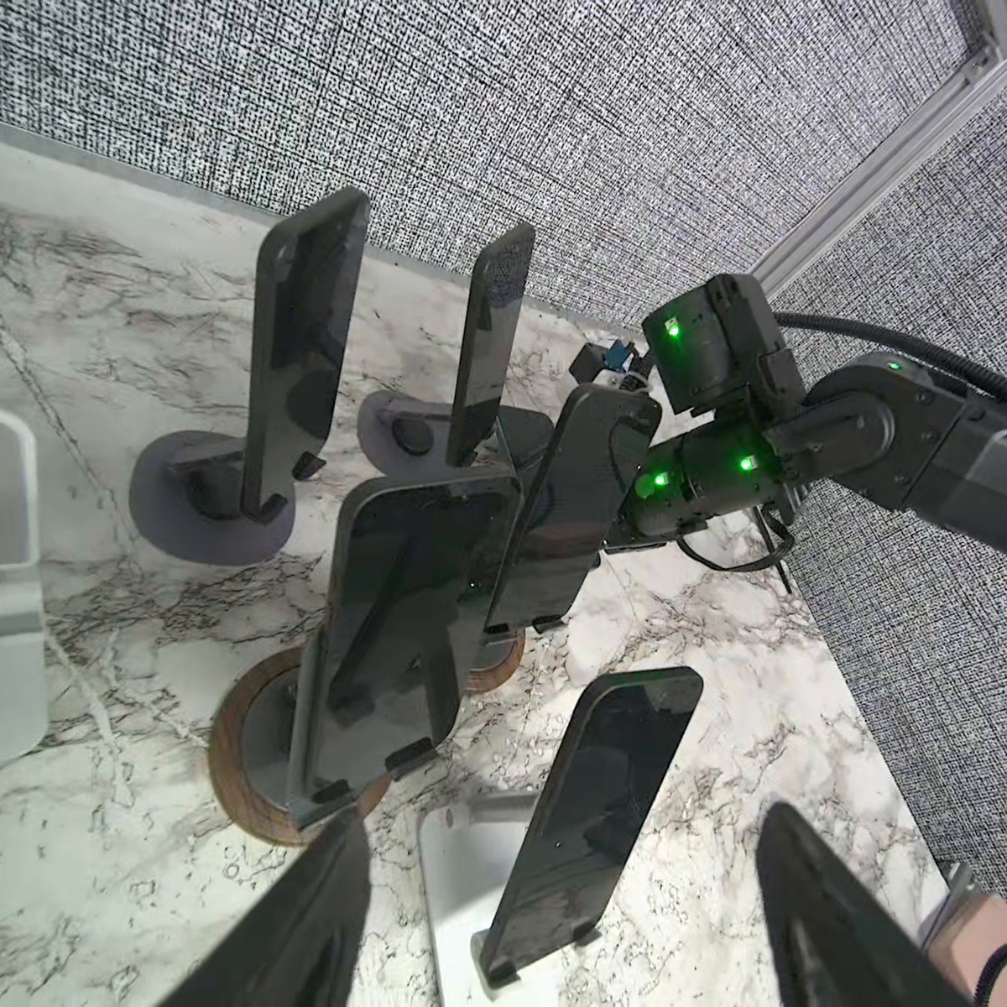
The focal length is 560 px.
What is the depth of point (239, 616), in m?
0.305
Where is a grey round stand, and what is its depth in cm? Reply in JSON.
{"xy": [206, 540], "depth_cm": 31.2}
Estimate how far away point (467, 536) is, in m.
0.213
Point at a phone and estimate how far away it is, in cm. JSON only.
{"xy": [608, 421], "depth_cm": 28.5}
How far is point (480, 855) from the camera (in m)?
0.315
